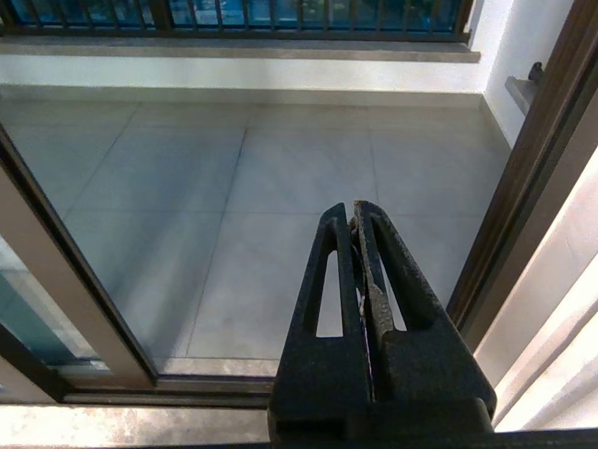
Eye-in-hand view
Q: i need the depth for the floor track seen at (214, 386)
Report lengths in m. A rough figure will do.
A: 1.03
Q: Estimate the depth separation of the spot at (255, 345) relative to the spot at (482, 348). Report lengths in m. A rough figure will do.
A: 0.43
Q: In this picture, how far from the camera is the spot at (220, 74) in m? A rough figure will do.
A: 1.89
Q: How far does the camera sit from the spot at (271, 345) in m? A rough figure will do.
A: 1.12
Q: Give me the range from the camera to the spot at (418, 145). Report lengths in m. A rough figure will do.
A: 1.69
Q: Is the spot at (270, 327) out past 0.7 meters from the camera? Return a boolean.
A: True
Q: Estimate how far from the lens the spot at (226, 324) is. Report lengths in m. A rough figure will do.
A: 1.18
